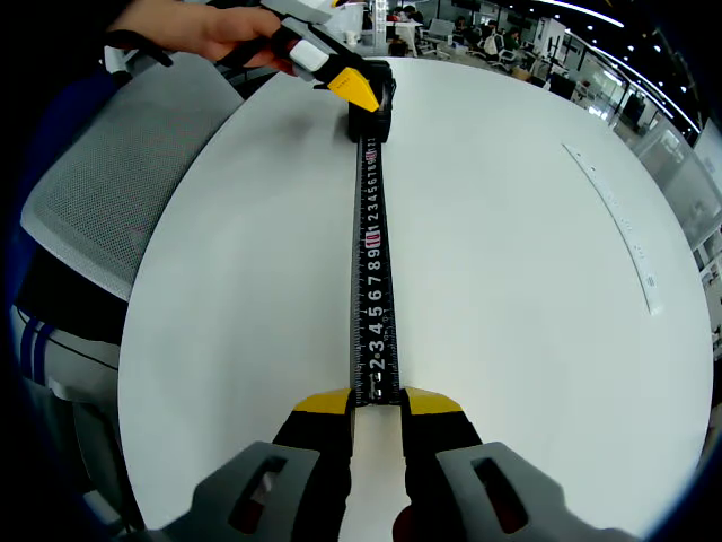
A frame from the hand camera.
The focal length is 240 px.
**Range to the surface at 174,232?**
0.19 m

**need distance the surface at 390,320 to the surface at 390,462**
0.09 m

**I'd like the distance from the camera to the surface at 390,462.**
0.11 m

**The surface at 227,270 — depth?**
0.16 m

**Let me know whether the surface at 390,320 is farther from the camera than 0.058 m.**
Yes

